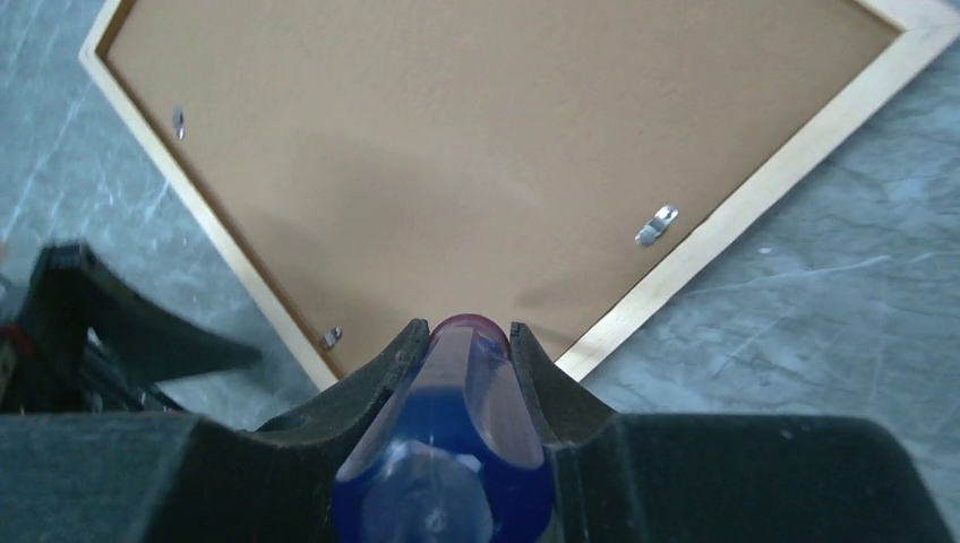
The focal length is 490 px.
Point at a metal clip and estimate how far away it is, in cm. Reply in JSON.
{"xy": [658, 225], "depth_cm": 23.1}
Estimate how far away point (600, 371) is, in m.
0.25
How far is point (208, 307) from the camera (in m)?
0.36
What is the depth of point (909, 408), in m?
0.20
